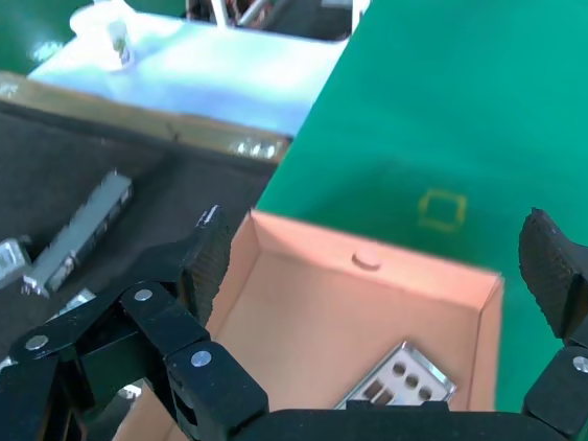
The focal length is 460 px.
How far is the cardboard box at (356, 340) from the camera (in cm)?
28.5
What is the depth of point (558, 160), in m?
0.40
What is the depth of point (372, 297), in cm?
32.0
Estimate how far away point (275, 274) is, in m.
0.33
